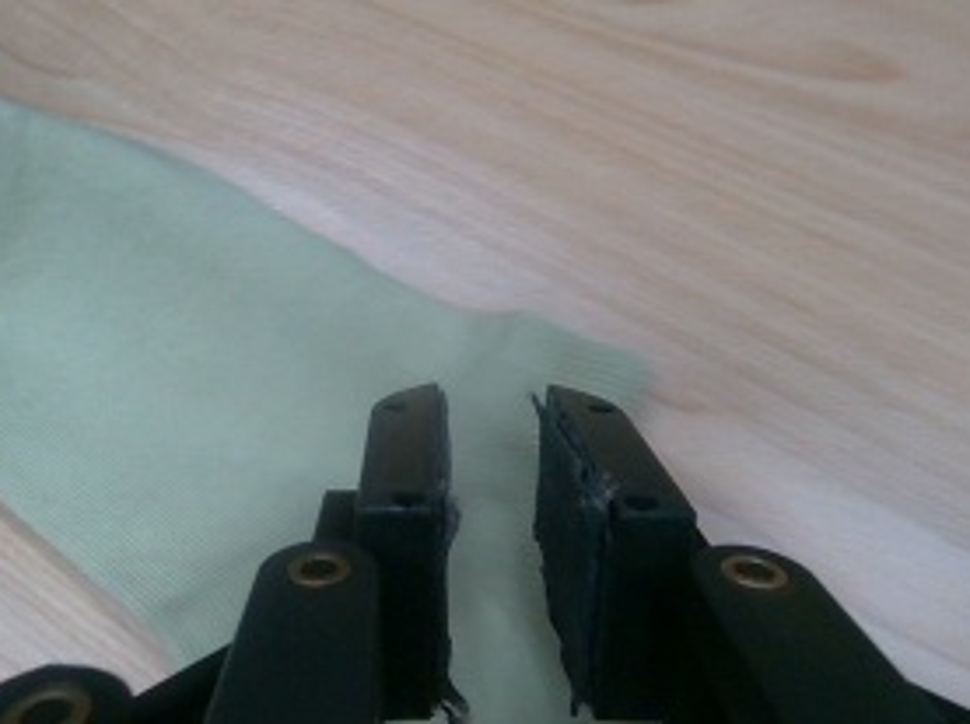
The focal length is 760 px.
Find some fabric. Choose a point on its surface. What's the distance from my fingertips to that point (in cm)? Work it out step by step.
Where the fingertips would meet: at (475, 463), depth ≈ 11.2 cm
Fabric: at (134, 348), depth ≈ 14.9 cm
Forward = object depth − fingertip depth = 14.9 − 11.2 = 3.7 cm
Right of the fingertips ≈ -6.4 cm
Down from the fingertips ≈ -2.0 cm
Straight-line distance = √(forward² + right² + down²) = √(3.7² + (-6.4)² + (-2.0)²) = 7.7 cm
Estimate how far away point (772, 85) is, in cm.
16.6
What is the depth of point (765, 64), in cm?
16.8
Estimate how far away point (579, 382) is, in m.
0.138
